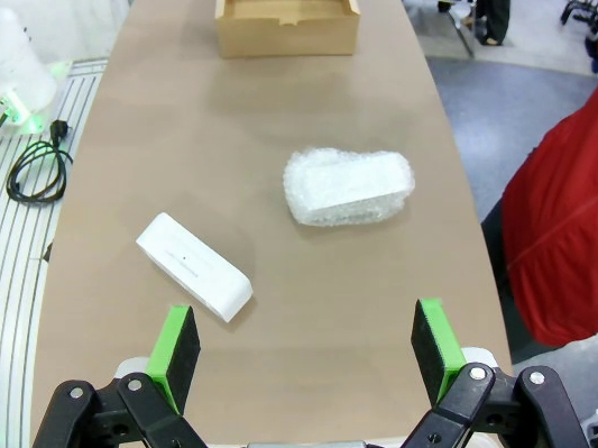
Query: Estimate the bare clock at (194, 266)'s real width, not how big it looks in the image. (in mm)
Result: Around 49 mm
Query: Whats the length of the wrapped clock at (346, 188)
(in mm)
Result: Around 155 mm
Query: Teleop here, how wide is the wrapped clock at (346, 188) so I can set the jaws (mm)?
Result: Around 91 mm
Query: What is the depth value of the bare clock at (194, 266) (mm)?
Result: Around 417 mm
